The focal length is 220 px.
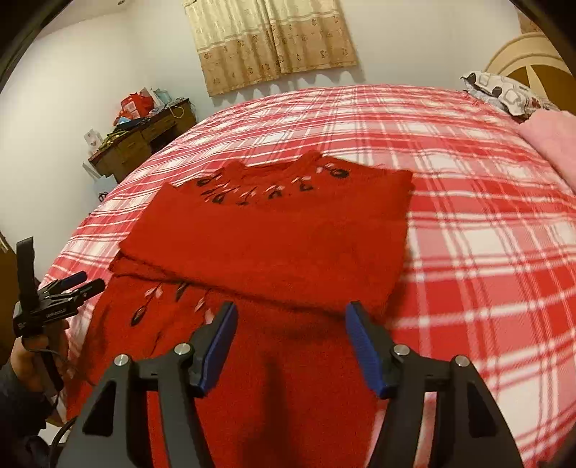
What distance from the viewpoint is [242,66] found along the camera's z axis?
60.27 inches

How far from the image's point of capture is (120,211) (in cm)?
45.5

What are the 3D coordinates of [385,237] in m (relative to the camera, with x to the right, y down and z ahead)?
(0.082, -0.009, 0.173)

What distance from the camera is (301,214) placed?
0.777 ft

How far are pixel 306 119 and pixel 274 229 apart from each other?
0.451 meters

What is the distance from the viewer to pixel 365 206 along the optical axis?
0.713ft

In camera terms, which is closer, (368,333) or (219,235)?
(368,333)

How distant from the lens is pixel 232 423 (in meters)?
0.115

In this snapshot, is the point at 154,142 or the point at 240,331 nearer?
the point at 240,331

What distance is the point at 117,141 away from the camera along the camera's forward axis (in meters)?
1.233

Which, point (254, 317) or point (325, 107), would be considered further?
point (325, 107)

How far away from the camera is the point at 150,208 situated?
0.318 metres

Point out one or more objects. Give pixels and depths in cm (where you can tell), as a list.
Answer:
- red knitted sweater [274,238]: 21.8 cm
- red-and-white plaid bedspread [486,223]

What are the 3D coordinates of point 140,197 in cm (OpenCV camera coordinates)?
(-38.8, -13.3, 46.4)

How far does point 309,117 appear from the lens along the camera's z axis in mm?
536

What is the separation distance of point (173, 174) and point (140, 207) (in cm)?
13.4

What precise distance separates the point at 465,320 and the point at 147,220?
420 mm

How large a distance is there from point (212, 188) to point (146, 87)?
278.3 cm
